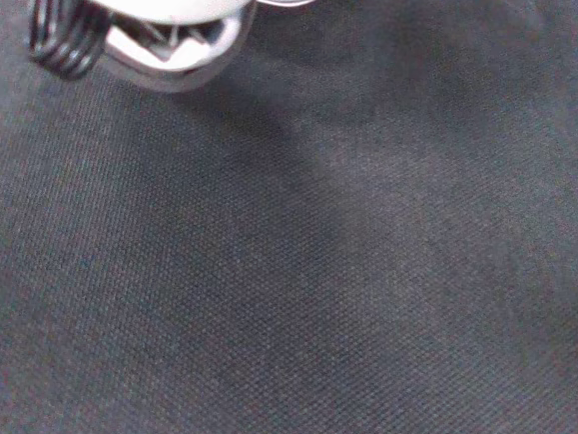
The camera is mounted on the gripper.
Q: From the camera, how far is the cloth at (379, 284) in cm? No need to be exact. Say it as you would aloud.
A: eleven centimetres
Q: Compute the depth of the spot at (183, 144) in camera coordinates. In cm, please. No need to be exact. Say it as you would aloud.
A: twelve centimetres
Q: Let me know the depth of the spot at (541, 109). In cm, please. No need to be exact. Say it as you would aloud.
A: thirteen centimetres
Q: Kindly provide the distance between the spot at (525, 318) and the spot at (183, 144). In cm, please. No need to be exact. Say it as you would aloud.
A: seven centimetres
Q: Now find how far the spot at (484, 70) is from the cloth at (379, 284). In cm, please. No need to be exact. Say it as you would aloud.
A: six centimetres
